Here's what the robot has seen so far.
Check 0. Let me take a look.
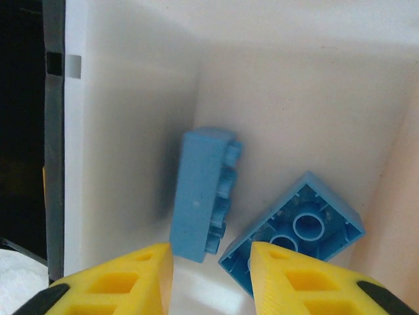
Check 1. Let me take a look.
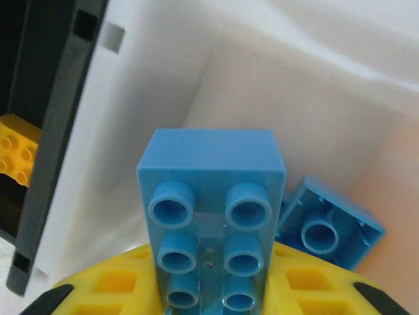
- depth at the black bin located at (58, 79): 7.4 cm
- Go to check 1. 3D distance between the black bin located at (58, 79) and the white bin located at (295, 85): 10.5 cm
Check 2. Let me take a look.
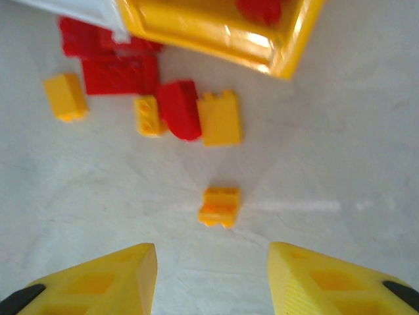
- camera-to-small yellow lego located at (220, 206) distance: 22.6 cm
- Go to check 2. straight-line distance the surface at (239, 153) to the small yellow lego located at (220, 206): 4.8 cm
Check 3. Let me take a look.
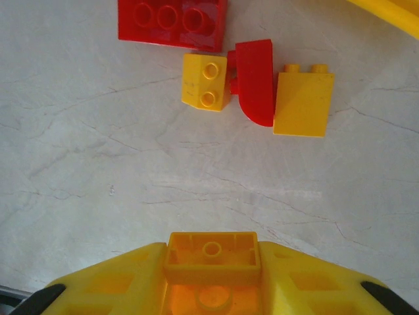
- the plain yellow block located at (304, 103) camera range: 15.7 cm
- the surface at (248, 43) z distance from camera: 13.9 cm
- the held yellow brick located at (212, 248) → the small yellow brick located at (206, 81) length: 9.7 cm
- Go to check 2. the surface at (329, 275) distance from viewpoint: 7.0 cm
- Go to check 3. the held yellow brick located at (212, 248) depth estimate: 9.4 cm
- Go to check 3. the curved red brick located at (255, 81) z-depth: 14.4 cm
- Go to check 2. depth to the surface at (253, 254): 25.0 cm
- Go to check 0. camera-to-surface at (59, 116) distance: 8.5 cm
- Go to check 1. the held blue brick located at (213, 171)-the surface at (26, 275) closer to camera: The held blue brick located at (213, 171)
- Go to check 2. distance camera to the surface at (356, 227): 21.2 cm
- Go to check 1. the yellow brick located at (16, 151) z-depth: 15.8 cm
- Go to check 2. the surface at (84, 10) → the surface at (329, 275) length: 22.1 cm
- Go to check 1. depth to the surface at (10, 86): 16.7 cm
